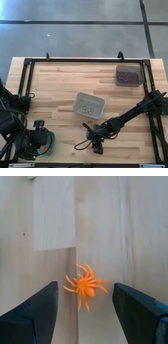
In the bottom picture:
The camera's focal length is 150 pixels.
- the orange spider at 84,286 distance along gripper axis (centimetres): 1.0
